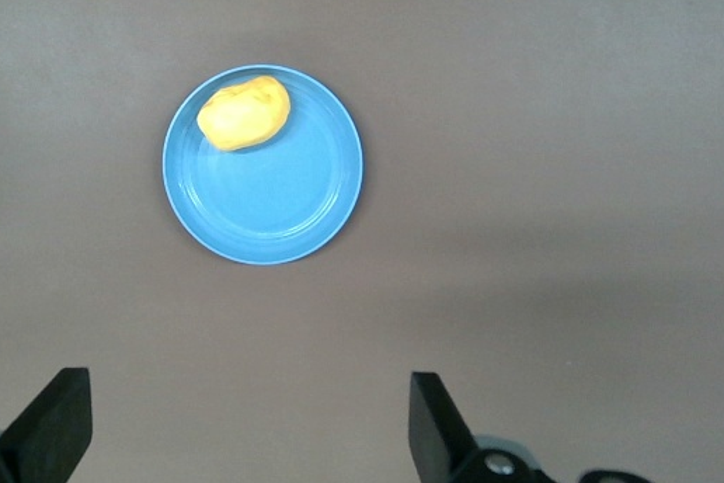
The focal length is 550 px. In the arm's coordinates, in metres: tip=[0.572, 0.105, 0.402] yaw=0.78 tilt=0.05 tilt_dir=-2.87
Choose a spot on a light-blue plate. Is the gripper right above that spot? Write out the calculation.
Light-blue plate: at (267, 202)
Spot straight below the gripper: (294, 207)
Gap right in the picture ≈ -0.028 m
Gap up in the picture ≈ 0.005 m
Picture right, in the arm's axes = (cos(yaw), sin(yaw)) = (cos(0.78), sin(0.78)) = (0.711, 0.703)
Picture up, in the arm's axes = (-sin(yaw), cos(yaw)) = (-0.703, 0.711)
Move = gap right × picture right + gap up × picture up = -0.028 × (0.711, 0.703) + 0.005 × (-0.703, 0.711) = (-0.023, -0.016) m
Goal = tip + move = (0.572, 0.105) + (-0.023, -0.016) = (0.549, 0.089) m
Distance to move = √((-0.023)² + (-0.016)²) = 0.028 m
Lined up (within 0.02 m)? 0.028 ≥ 0.02, so no
